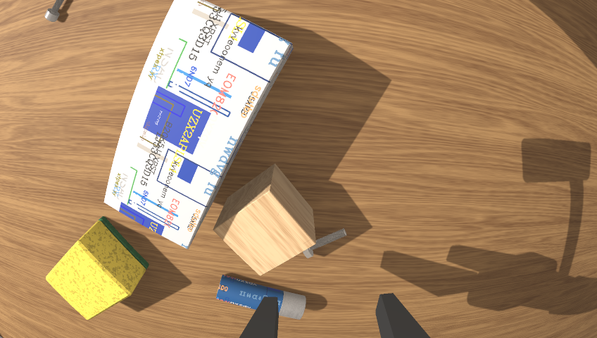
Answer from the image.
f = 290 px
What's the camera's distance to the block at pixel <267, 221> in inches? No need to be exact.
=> 6 inches
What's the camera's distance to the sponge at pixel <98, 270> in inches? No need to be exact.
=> 7 inches
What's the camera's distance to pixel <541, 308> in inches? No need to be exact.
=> 10 inches
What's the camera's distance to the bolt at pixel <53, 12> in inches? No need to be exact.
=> 5 inches
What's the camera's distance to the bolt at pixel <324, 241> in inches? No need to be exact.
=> 8 inches
